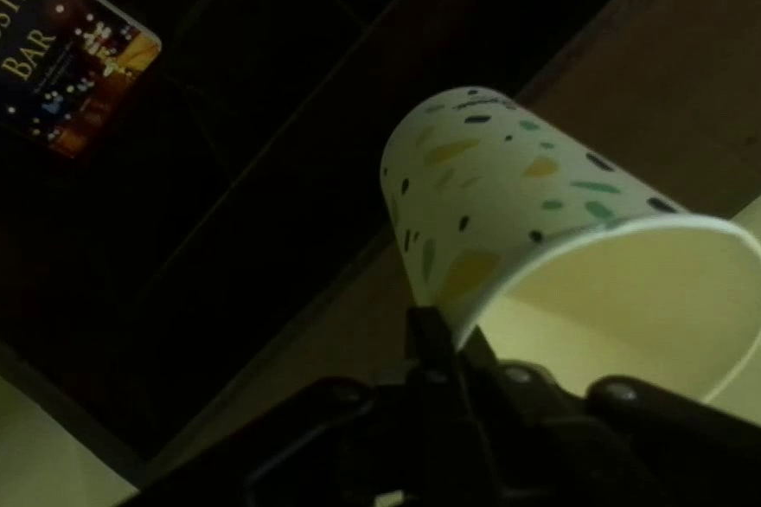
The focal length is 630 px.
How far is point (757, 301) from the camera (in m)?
0.171
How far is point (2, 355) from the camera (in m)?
0.336
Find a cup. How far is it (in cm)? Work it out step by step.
Location: (608, 285)
Edge pixels: (381, 165), (741, 366)
Apparent size = √((741 − 381)² + (366 − 165)²) = 412 px
Real size ≈ 12.8 cm
Distance from the camera = focal length × real size / apparent size = 630 × 12.8 / 412 = 19.6 cm
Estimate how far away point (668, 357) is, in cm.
19.6
